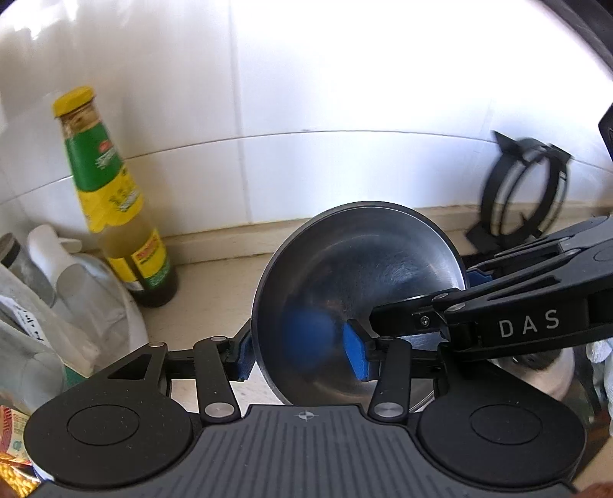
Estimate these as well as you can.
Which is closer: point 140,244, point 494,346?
point 494,346
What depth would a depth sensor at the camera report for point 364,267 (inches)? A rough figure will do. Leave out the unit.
6
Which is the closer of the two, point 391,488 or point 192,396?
point 391,488
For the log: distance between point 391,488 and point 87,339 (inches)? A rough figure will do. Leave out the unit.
12
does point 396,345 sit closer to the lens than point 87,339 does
yes
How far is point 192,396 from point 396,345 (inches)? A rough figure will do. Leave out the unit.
10
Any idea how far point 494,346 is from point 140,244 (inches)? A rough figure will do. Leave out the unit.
12
